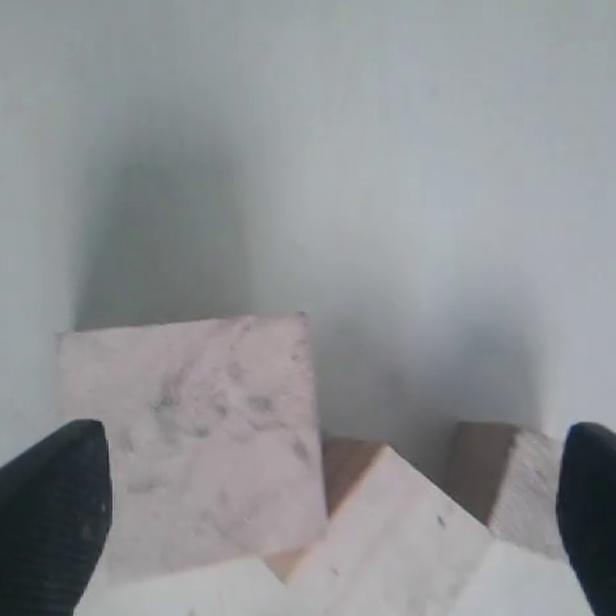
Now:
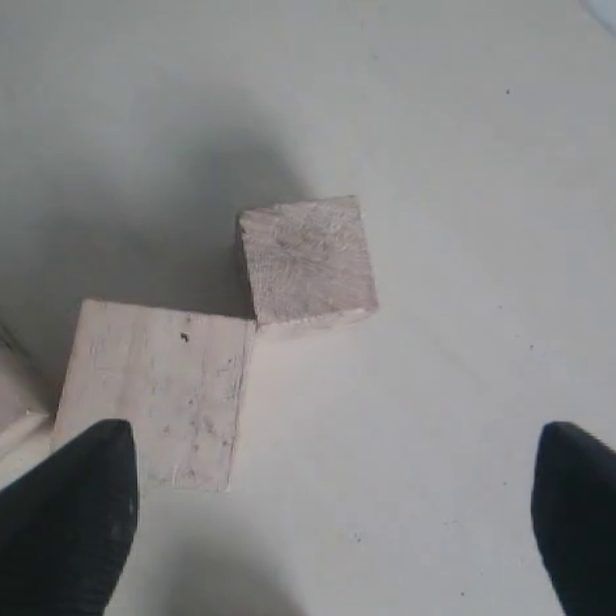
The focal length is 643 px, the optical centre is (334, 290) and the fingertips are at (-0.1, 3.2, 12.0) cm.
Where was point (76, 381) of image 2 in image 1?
[348, 511]
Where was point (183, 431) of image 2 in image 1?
[400, 604]
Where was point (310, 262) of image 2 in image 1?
[550, 501]
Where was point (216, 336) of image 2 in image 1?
[462, 534]
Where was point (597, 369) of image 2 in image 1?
out of view
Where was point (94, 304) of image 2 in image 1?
[391, 452]
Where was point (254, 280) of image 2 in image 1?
[502, 494]
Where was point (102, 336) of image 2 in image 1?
[383, 484]
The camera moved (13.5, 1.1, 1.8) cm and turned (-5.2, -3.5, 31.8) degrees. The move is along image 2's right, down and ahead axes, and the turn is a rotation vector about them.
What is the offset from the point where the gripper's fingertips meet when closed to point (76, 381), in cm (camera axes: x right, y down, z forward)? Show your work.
Same point in image 1: (348, 511)
Lens distortion: small
Corrected for the turn = (348, 511) rotated by (5.2, 3.5, -31.8) degrees = (482, 402)
Shift in x = 482 - 76 = 406 px
Pixels from centre = 482 - 334 = 148 px
Depth = (focal length · move right - pixels from centre · move ahead) / shift = (643 · 13.5 - 148 · 1.8) / 406 = (8680.5 - 266.4) / 406 = 8414.1 / 406 = 20.7 cm
Right of the camera = (x - centre x) · depth / focal length = (76 - 334) · 20.7 / 643 = -8.3 cm
Down from the camera = (y - centre y) · depth / focal length = (381 - 290) · 20.7 / 643 = 2.9 cm
From the fingertips = (right, down, depth) - fingertips = (-8.3, 2.9, 20.7) - (-0.1, 3.2, 12.0) = (-8.2, -0.3, 8.7) cm
Is that point where the fingertips would close? no
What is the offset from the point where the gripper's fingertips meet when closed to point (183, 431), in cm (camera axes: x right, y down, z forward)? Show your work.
Same point in image 1: (400, 604)
Lens distortion: small
Corrected for the turn = (400, 604) rotated by (5.2, 3.5, -31.8) degrees = (573, 452)
Shift in x = 573 - 183 = 390 px
Pixels from centre = 573 - 334 = 239 px
Depth = (focal length · move right - pixels from centre · move ahead) / shift = (643 · 13.5 - 239 · 1.8) / 390 = (8680.5 - 430.2) / 390 = 8250.3 / 390 = 21.2 cm
Right of the camera = (x - centre x) · depth / focal length = (183 - 334) · 21.2 / 643 = -5.0 cm
Down from the camera = (y - centre y) · depth / focal length = (431 - 290) · 21.2 / 643 = 4.6 cm
From the fingertips = (right, down, depth) - fingertips = (-5.0, 4.6, 21.2) - (-0.1, 3.2, 12.0) = (-4.9, 1.4, 9.2) cm
Is that point where the fingertips would close? no
